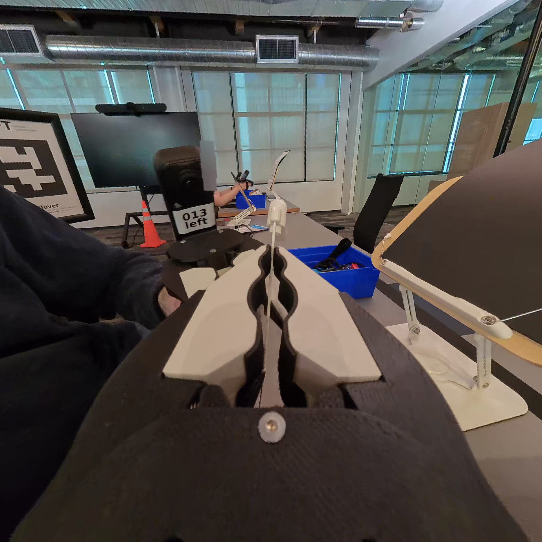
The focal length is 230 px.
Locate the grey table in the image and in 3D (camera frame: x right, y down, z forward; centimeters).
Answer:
(304,232), at (20.7, -23.6, 139.3)

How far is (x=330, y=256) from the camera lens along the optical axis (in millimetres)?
790

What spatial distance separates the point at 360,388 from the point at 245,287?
2.19 inches

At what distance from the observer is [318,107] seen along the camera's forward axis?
15.867 feet

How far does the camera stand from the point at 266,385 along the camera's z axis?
1.316ft

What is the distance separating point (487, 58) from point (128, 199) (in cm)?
702.8

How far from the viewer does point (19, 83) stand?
3870 mm

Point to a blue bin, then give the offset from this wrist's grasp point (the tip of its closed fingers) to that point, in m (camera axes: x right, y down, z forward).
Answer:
(349,278), offset (0.210, 0.035, 0.455)

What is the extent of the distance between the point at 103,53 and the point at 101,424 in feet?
17.648

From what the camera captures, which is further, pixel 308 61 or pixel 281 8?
pixel 308 61

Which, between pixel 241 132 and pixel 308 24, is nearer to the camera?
pixel 308 24

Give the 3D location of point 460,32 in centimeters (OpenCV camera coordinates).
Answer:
(222.1, -279.0, 266.5)

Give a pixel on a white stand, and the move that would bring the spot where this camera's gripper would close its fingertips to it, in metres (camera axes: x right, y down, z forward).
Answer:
[458,390], offset (0.305, 0.210, 0.219)

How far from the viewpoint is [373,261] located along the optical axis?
1.584 ft

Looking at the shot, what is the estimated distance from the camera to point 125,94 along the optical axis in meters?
4.165

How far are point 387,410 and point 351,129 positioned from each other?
5948mm

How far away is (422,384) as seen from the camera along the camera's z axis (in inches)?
2.46

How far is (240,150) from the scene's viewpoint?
4944mm

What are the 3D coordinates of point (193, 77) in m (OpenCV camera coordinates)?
(-1.470, -3.685, 4.330)

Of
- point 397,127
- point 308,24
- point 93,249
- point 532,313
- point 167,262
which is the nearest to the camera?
point 167,262
